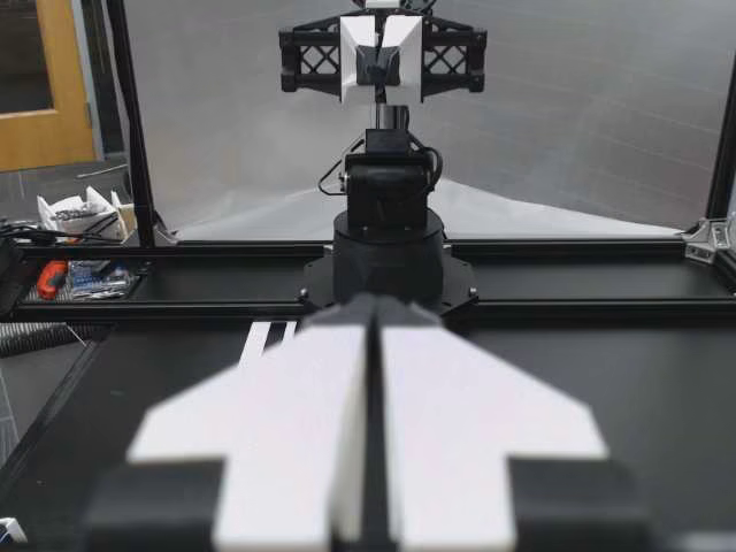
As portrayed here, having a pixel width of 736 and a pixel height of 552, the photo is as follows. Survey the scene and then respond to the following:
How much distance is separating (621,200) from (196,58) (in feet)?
1.97

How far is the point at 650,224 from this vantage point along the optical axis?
101.4 cm

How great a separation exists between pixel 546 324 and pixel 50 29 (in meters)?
2.29

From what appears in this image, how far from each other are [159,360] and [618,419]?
0.45m

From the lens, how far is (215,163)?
99.2 centimetres

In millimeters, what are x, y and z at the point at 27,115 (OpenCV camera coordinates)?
(-1191, -606, 2582)

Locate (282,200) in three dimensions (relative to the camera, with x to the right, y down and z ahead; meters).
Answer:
(-0.115, -0.121, 1.031)

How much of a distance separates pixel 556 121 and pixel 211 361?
0.58 m

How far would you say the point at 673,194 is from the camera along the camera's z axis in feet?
3.23

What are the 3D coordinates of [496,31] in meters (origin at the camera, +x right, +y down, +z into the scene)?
(0.175, -0.340, 0.975)

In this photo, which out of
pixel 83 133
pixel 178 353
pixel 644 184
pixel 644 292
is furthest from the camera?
pixel 83 133

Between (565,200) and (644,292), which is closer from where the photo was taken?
(644,292)

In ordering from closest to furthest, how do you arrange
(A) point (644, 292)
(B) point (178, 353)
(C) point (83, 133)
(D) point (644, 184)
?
(B) point (178, 353), (A) point (644, 292), (D) point (644, 184), (C) point (83, 133)

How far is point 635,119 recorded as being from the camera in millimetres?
963

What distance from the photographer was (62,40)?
2.50 metres

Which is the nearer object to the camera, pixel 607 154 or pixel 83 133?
pixel 607 154

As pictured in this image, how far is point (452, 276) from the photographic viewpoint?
794mm

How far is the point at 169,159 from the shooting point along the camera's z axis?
97.2 cm

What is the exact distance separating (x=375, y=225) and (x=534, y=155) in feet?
1.48

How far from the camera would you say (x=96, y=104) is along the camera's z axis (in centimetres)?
259.5

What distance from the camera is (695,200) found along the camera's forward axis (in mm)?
975

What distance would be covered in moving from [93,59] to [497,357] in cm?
225.3
